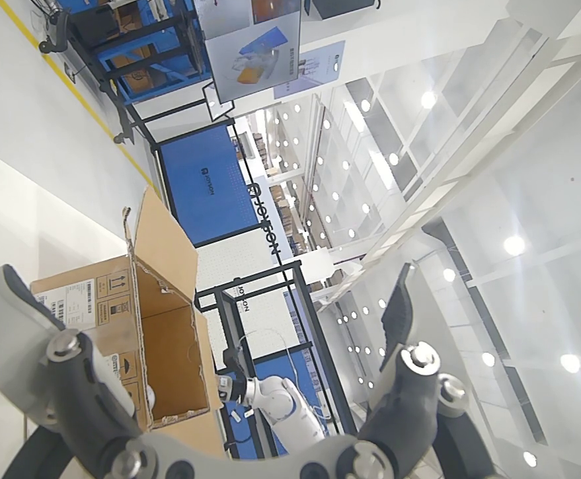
What's the distance to the point at 352,304 from the camera position (feet)? Tell me briefly.

Approximately 25.0 feet.

Taking the point at 510,71 as the reference, how far behind it is the point at 475,239 in depth (feet)? Tell me briefly.

Estimated 7.3 feet.

Let me check the distance from the point at 57,152 to the point at 75,324. Answer in feet. Tell me briefly.

That's roughly 6.0 feet.

How far off is the point at 0,6 from whoever took this picture (feet)? Tell me briefly.

Looks like 5.0 feet.

